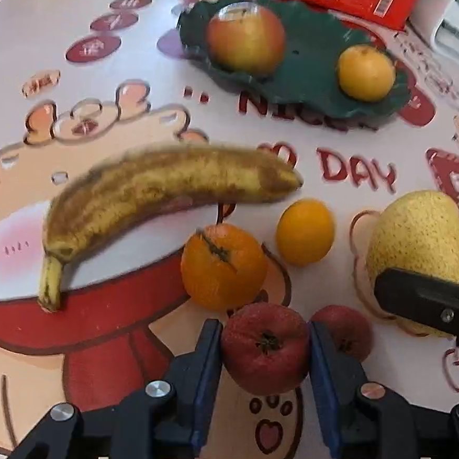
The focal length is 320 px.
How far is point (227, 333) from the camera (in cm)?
10.9
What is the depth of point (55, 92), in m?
0.202
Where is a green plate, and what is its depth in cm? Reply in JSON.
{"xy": [314, 87], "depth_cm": 26.1}
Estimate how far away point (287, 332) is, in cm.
10.7
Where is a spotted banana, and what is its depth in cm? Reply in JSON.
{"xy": [157, 191], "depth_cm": 15.0}
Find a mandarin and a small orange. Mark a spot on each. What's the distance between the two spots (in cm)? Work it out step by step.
Mandarin: at (222, 265), depth ≈ 13.3 cm
Small orange: at (305, 231), depth ≈ 16.2 cm
Difference across the image ≈ 4.2 cm
Depth difference = 16.2 - 13.3 = 2.9 cm
Total distance = sqrt(difference across the image^2 + depth difference^2) = sqrt(4.2^2 + 2.9^2) = 5.1 cm
